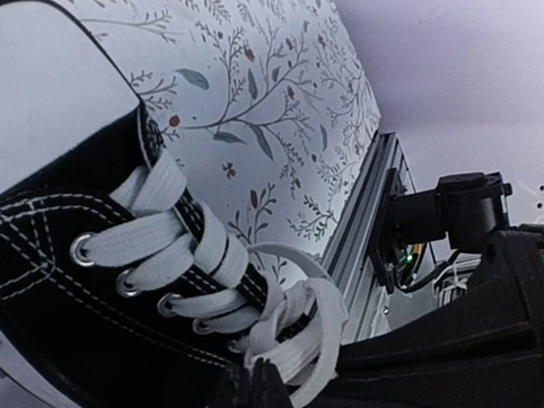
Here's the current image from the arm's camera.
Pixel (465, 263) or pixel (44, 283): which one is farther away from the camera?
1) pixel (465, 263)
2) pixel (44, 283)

1

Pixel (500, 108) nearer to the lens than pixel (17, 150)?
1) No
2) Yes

1

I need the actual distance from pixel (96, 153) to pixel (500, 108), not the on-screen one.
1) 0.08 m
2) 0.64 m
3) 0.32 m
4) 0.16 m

2

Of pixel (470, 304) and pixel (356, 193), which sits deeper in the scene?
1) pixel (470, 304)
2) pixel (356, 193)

2

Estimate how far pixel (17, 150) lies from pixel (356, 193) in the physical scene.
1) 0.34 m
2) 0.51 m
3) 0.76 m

1

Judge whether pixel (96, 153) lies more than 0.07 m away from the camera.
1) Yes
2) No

1

